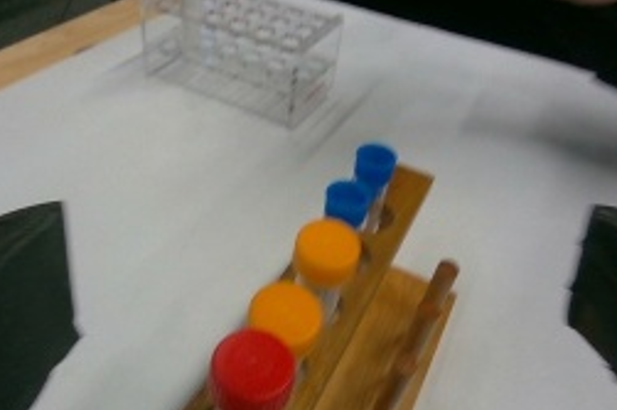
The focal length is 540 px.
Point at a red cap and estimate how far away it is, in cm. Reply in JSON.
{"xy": [254, 362], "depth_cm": 12.9}
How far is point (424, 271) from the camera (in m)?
0.335
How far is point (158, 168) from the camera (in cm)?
39.3
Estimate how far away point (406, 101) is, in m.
0.491
